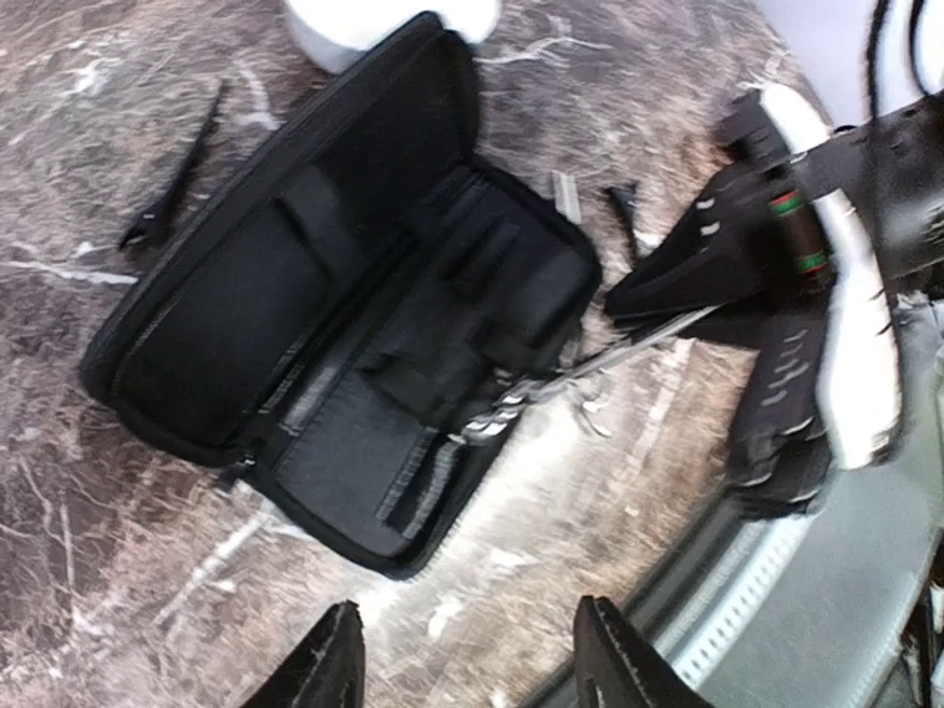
> To get the black clip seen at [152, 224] out of the picture by the longest sideways route, do I slide it right or left?
right
> For someone facing the lens head-on, which arm, left or right, could reach the black clip without crossing their body?
right
